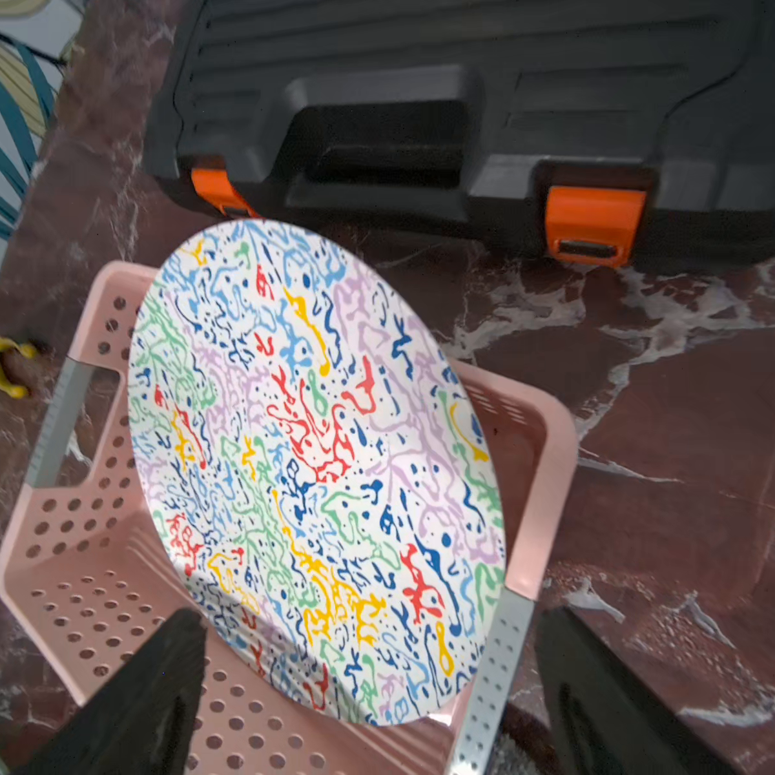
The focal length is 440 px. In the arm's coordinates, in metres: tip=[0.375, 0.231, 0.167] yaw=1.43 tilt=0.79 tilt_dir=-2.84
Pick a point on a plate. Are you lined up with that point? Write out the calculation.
Plate: pixel (316, 475)
Where the gripper would land, going straight down: (462, 565)
Gap right in the image ≈ -0.074 m
Gap up in the image ≈ 0.035 m
Image right, in the arm's axes = (cos(yaw), sin(yaw)) = (cos(1.43), sin(1.43)) = (0.140, 0.990)
Image up, in the arm's axes = (-sin(yaw), cos(yaw)) = (-0.990, 0.140)
Move = gap right * image right + gap up * image up = -0.074 * (0.140, 0.990) + 0.035 * (-0.990, 0.140) = (-0.045, -0.068) m
Target = tip + move = (0.375, 0.231) + (-0.045, -0.068) = (0.330, 0.163) m
Distance to move = sqrt((-0.045)^2 + (-0.068)^2) = 0.082 m
Lined up (within 0.02 m)? 0.082 >= 0.02, so no
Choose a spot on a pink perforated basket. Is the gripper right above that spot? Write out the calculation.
Pink perforated basket: pixel (88, 585)
Where the gripper would land, going straight down: (462, 565)
Gap right in the image ≈ -0.264 m
Gap up in the image ≈ -0.033 m
Image right, in the arm's axes = (cos(yaw), sin(yaw)) = (cos(1.43), sin(1.43)) = (0.140, 0.990)
Image up, in the arm's axes = (-sin(yaw), cos(yaw)) = (-0.990, 0.140)
Move = gap right * image right + gap up * image up = -0.264 * (0.140, 0.990) + (-0.033) * (-0.990, 0.140) = (-0.004, -0.266) m
Target = tip + move = (0.375, 0.231) + (-0.004, -0.266) = (0.371, -0.035) m
Distance to move = sqrt((-0.004)^2 + (-0.266)^2) = 0.266 m
Lined up (within 0.02 m)? 0.266 >= 0.02, so no
